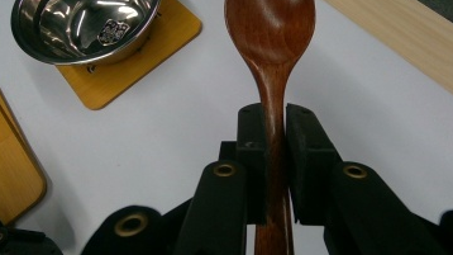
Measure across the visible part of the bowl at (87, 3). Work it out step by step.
Actual size ≈ 13.2 cm
Edge pixels: (13, 8), (156, 8)
Size in the image = 156 - 13 = 143 px
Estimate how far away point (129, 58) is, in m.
0.276
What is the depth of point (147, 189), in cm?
23.0
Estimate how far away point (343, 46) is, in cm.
27.3
